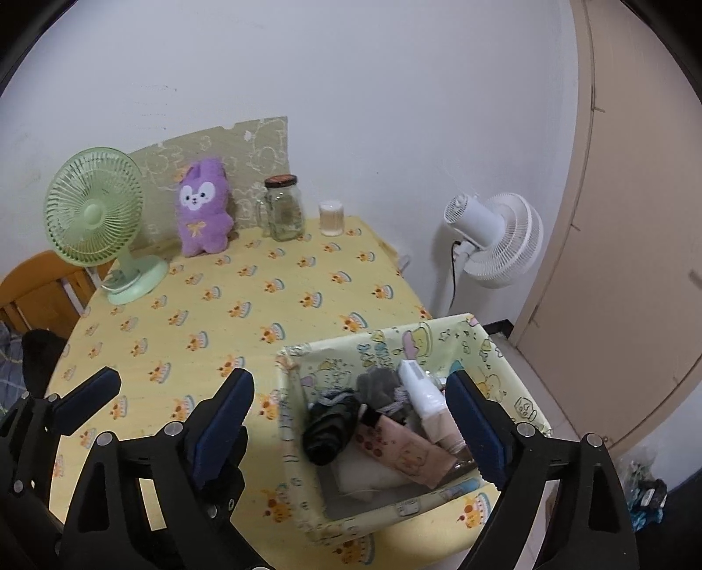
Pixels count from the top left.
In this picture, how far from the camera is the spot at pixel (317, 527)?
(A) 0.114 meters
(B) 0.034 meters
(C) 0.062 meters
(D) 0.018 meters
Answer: A
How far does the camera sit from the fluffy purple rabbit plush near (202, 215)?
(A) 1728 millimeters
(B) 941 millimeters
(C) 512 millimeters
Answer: C
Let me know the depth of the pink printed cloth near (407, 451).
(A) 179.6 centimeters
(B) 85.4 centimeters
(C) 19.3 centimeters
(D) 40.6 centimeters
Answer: C
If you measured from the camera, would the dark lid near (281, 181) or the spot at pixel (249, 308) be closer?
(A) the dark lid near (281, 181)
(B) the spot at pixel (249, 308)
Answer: B
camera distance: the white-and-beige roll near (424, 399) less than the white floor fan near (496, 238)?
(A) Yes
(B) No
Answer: A
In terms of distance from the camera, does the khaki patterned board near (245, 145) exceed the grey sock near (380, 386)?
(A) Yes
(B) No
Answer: A
